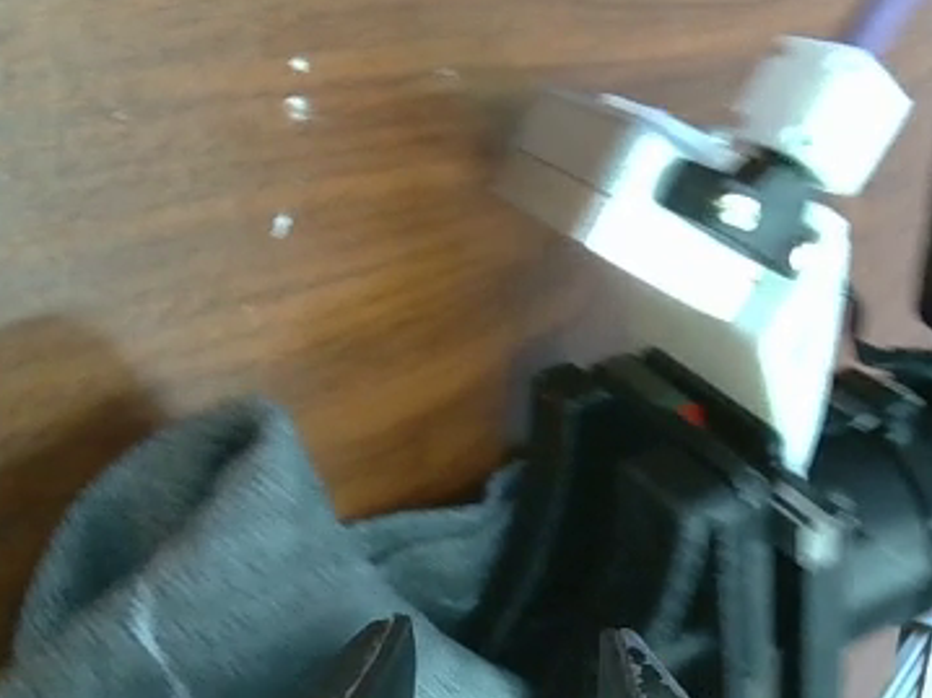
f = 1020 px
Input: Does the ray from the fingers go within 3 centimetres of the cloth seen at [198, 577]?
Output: No
